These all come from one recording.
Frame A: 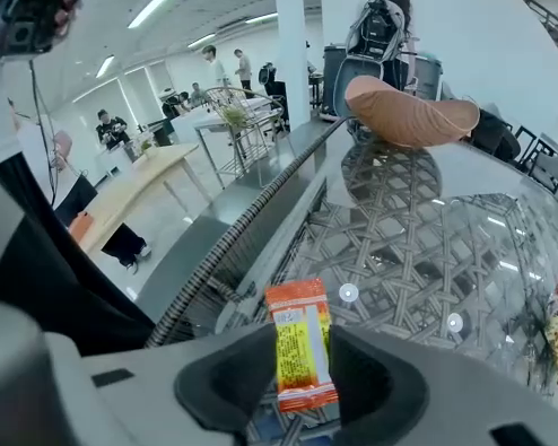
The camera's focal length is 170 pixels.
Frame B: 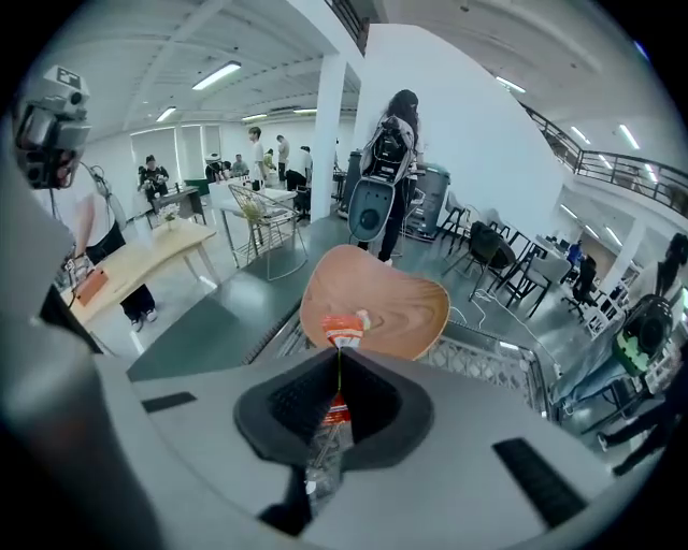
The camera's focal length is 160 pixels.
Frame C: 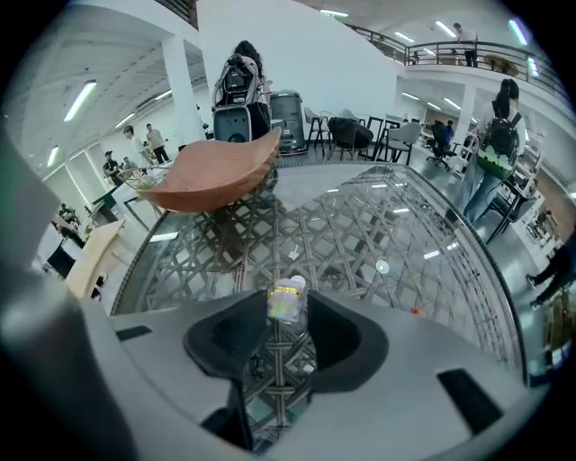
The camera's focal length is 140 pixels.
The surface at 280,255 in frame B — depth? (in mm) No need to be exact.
1617
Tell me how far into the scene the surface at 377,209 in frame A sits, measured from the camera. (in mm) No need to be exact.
178
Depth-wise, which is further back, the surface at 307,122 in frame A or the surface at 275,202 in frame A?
surface at 307,122 in frame A
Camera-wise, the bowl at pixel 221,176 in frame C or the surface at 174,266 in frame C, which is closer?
surface at 174,266 in frame C
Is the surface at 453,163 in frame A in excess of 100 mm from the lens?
yep
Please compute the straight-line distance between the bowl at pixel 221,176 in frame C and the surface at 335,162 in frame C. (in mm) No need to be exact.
281
